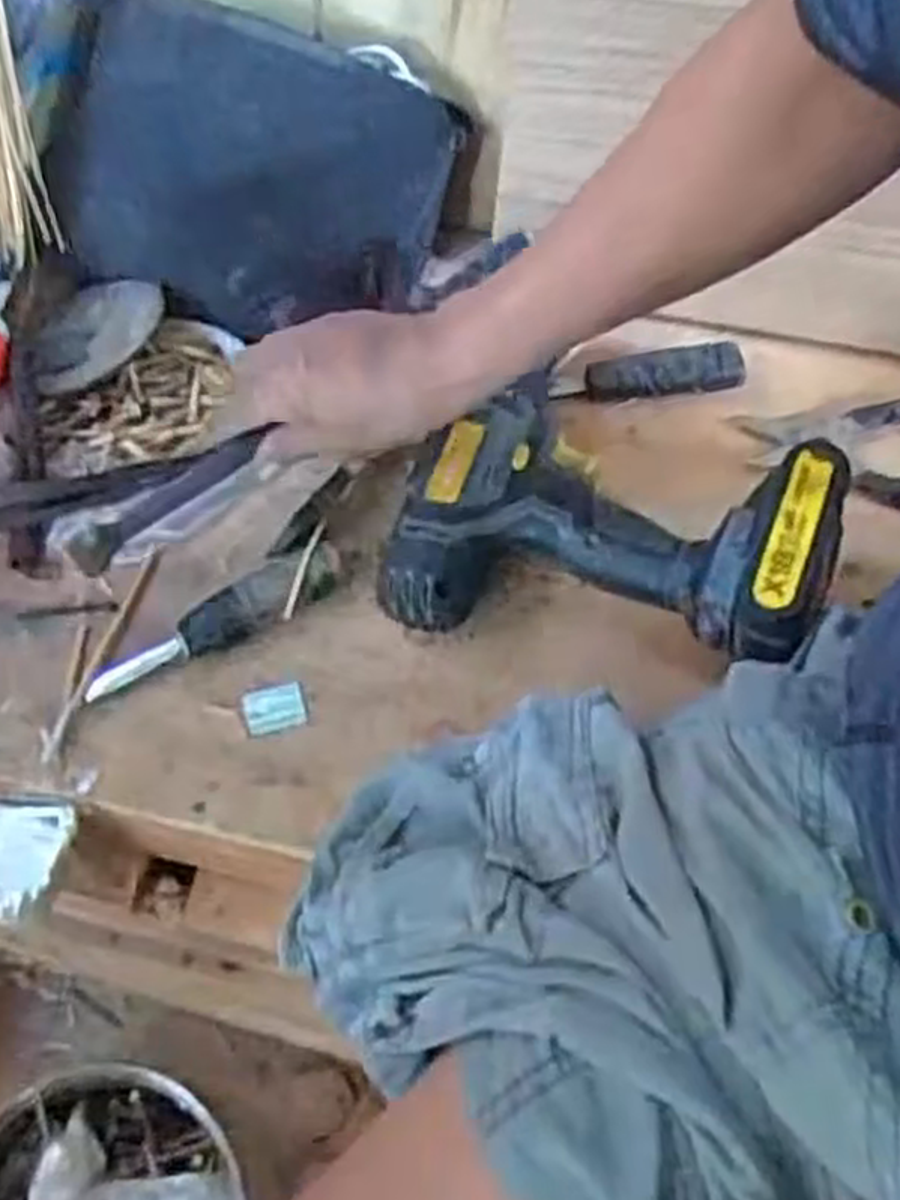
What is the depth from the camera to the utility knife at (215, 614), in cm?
56.0
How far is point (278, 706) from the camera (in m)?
0.54
